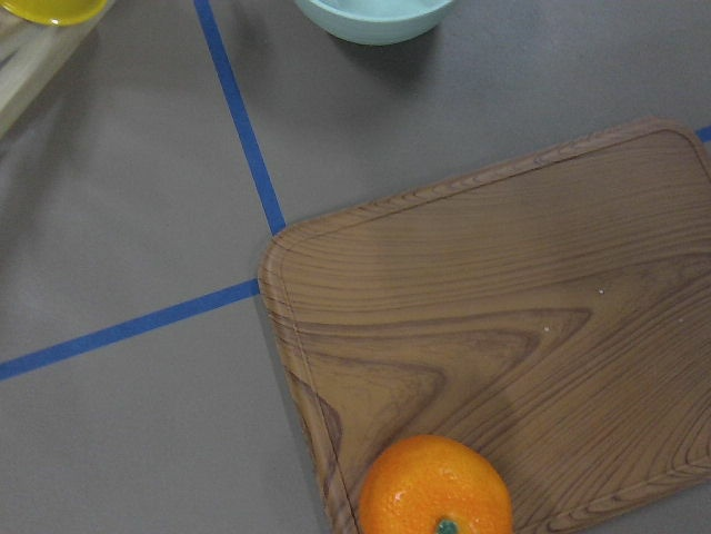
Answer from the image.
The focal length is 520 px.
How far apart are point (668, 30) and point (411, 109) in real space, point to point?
197 millimetres

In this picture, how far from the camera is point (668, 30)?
366 millimetres

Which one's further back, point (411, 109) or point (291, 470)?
point (411, 109)

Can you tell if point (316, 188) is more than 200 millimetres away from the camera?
yep

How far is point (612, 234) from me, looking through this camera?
321 millimetres

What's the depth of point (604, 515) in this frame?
284 millimetres

